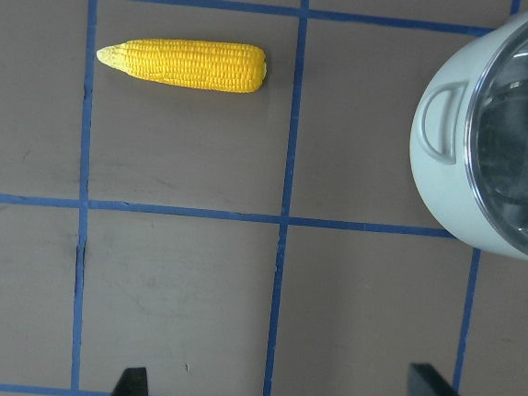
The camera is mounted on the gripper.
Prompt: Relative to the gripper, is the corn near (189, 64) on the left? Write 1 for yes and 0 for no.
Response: 1

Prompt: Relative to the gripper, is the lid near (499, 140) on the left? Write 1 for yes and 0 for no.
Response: 0

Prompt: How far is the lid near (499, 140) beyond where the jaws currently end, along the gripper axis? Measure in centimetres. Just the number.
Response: 30.9

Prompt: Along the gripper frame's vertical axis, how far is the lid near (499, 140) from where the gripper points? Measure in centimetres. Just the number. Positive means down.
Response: -11.4

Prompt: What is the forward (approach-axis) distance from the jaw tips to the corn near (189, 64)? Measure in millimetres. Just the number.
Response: 307

